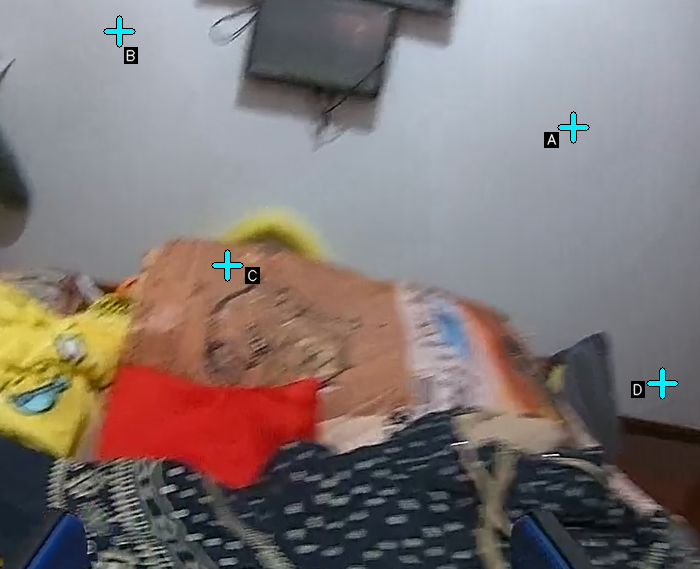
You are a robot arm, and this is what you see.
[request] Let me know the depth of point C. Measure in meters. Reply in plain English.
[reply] Its depth is about 0.78 m.
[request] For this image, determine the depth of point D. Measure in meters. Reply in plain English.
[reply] About 1.87 m.
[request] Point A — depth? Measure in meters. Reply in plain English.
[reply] I'd estimate 1.54 m.
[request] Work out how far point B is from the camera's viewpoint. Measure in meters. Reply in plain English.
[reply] I'd say 1.35 m.
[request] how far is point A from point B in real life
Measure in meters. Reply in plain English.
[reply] Around 1.46 m.
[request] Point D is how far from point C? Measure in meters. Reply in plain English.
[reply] Roughly 1.93 m in a straight line.
